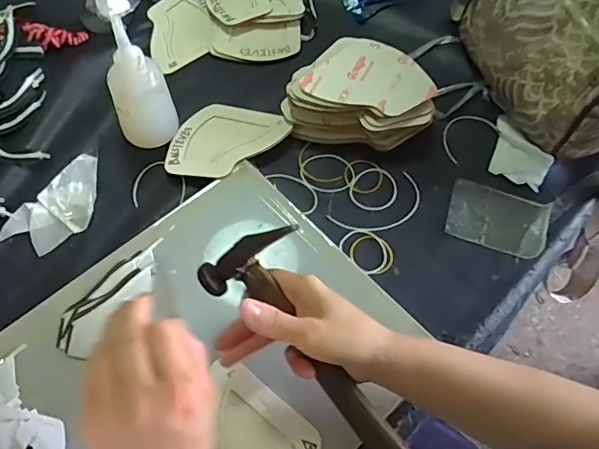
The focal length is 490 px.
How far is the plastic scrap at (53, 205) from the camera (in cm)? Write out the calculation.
Endpoints: (0, 241), (96, 156)
Actual size ≈ 14.0 cm
Size in the image = √((96 - 0)² + (241 - 156)²) = 128 px
Distance = focal length × actual size / size in the image = 490 × 14.0 / 128 = 53.6 cm
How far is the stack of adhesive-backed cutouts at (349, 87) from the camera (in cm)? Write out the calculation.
Endpoints: (285, 93), (437, 93)
Actual size ≈ 17.9 cm
Size in the image = 437 - 285 = 152 px
Distance = focal length × actual size / size in the image = 490 × 17.9 / 152 = 57.7 cm
